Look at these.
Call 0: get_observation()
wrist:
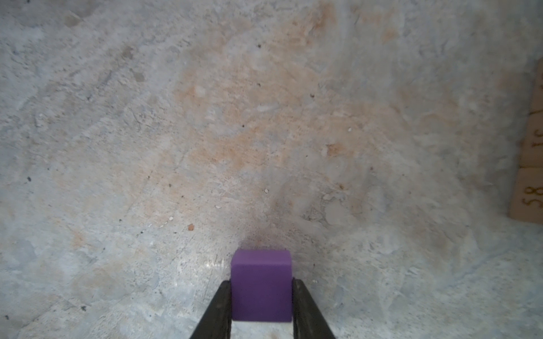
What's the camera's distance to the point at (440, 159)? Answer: I'd estimate 3.9 inches.
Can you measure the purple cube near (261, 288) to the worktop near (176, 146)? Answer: Around 3.2 inches.
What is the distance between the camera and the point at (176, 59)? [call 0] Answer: The camera is 4.1 inches from the point at (176, 59).
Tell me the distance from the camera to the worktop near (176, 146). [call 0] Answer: The camera is 4.2 inches from the worktop near (176, 146).
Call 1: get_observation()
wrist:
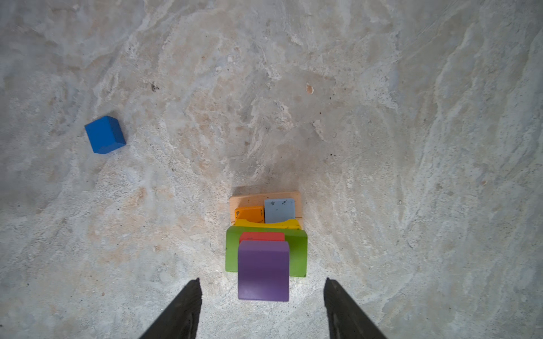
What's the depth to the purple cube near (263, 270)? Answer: That's 4.5 inches.
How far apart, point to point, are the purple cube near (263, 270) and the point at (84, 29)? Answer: Around 12.6 inches.
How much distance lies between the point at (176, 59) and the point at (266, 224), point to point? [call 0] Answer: Estimated: 3.8 inches.
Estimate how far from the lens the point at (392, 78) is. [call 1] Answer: It's roughly 7.9 inches from the lens.
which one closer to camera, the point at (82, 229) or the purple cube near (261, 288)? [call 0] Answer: The purple cube near (261, 288) is closest.
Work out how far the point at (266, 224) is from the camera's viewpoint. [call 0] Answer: That's 4.2 inches.
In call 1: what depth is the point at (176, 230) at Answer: That's 8.7 inches.
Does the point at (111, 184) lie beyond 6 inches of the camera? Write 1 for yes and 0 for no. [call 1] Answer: 1
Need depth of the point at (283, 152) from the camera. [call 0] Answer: Estimated at 4.1 inches.
